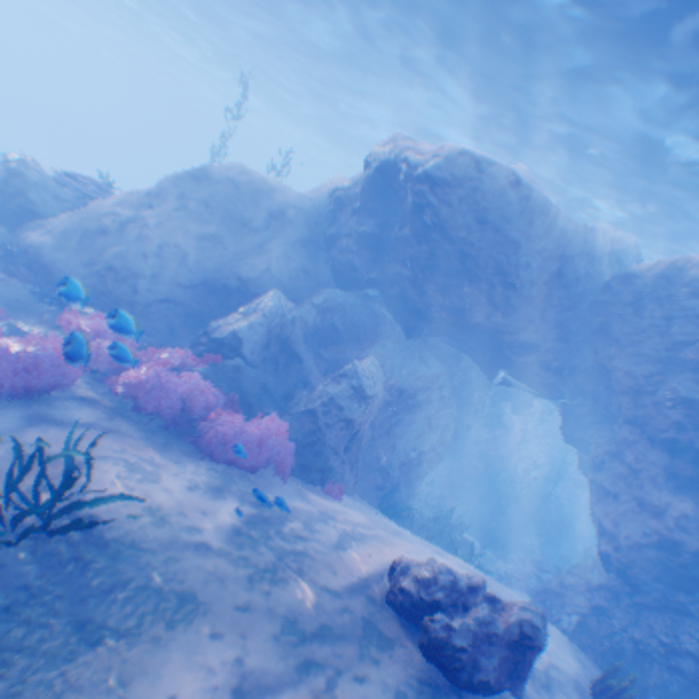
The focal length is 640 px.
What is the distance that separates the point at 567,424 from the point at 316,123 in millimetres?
34771

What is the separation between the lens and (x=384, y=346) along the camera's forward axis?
14.3 meters

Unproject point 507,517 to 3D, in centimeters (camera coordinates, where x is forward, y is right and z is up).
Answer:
(2429, 614, -658)

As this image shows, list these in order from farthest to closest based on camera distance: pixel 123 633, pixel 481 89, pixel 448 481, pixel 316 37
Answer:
1. pixel 316 37
2. pixel 481 89
3. pixel 448 481
4. pixel 123 633

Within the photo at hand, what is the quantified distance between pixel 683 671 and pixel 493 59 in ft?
54.6

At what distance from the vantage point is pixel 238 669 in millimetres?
5766

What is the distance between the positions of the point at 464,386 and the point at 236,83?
38.5m

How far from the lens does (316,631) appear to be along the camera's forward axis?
21.4ft

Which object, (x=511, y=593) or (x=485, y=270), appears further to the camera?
(x=485, y=270)

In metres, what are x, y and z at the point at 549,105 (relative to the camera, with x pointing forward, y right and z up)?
(20.20, 6.20, 7.43)

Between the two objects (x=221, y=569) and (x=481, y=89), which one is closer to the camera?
(x=221, y=569)

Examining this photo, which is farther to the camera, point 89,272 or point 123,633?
point 89,272

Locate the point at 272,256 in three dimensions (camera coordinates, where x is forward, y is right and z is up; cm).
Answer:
(1423, -166, 197)

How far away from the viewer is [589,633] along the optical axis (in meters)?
12.3

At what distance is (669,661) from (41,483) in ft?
34.3

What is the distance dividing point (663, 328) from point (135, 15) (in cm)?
4379

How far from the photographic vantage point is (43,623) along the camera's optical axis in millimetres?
5672

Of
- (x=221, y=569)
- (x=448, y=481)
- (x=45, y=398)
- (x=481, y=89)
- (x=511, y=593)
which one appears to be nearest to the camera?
(x=221, y=569)

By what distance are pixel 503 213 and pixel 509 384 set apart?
4607mm

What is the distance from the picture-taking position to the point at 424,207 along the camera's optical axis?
1299 cm

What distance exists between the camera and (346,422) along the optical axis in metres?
11.8

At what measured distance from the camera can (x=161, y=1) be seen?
120 feet

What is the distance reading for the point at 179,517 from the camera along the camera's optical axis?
7587mm
